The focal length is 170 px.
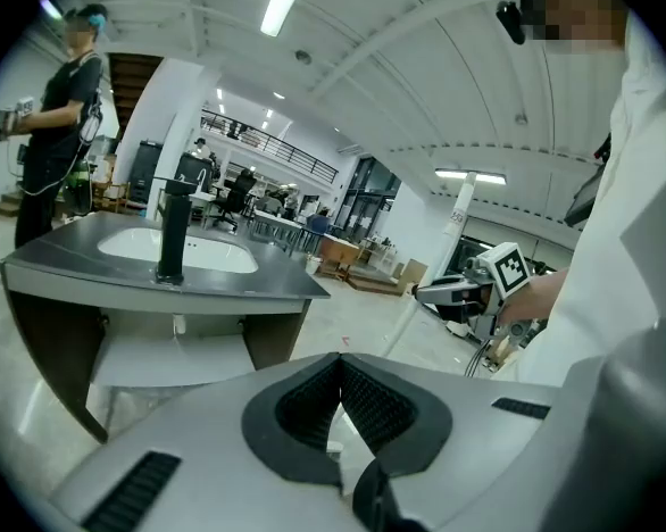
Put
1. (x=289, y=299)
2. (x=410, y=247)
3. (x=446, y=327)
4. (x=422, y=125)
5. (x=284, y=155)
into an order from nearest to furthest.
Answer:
(x=289, y=299) < (x=422, y=125) < (x=446, y=327) < (x=410, y=247) < (x=284, y=155)

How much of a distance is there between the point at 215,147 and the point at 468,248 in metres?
8.25

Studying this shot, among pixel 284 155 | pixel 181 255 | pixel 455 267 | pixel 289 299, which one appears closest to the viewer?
pixel 181 255

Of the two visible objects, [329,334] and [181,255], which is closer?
[181,255]

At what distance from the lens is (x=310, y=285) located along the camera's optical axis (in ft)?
1.71

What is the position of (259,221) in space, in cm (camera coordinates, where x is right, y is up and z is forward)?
(-110.1, 67.8, 244.4)

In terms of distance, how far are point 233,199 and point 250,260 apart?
2.76m

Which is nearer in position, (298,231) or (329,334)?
(329,334)

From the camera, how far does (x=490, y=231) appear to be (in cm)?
315.5

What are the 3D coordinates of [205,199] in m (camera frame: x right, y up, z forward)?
(-1.578, 0.827, 1.780)

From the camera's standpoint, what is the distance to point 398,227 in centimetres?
458.6

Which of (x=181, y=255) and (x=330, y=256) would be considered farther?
(x=330, y=256)

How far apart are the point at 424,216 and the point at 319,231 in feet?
9.16

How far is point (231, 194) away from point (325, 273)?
223.9 cm

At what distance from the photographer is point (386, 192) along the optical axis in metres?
4.88

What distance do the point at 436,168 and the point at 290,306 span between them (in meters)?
3.21

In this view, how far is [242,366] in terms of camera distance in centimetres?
69.1

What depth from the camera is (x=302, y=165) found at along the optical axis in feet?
19.49

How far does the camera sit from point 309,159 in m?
5.92

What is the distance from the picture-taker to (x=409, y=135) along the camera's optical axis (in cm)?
215.6

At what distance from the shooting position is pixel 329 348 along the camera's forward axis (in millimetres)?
1380

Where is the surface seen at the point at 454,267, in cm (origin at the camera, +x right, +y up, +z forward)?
(298.0, -3.1, 371.6)

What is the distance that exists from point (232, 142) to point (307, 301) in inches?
275.74
